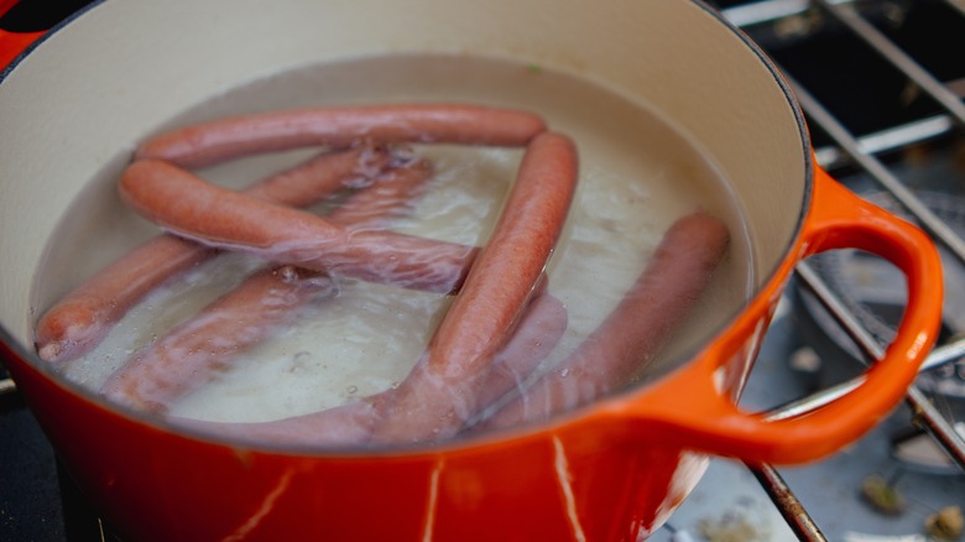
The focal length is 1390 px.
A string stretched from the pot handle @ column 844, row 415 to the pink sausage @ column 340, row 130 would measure 9.4 in.
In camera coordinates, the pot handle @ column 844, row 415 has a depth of 14.1 in.
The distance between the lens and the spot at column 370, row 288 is 18.5 in.
